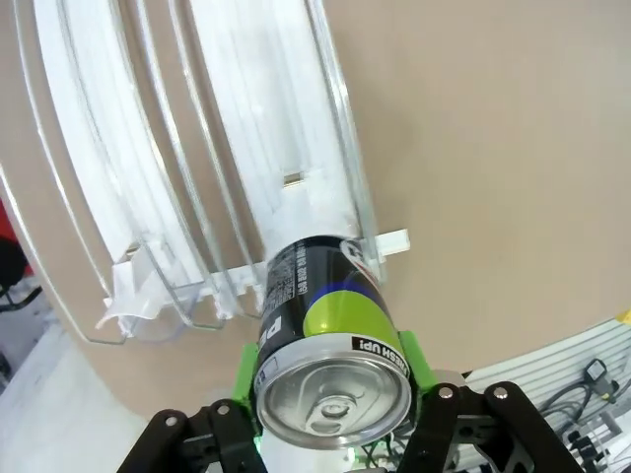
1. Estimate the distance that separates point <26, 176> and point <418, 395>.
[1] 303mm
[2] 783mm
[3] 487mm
[1] 303mm
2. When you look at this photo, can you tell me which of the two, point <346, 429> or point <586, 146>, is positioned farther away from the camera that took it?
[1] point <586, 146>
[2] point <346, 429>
[1] point <586, 146>
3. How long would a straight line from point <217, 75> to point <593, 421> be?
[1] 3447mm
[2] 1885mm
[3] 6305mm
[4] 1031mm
[4] 1031mm
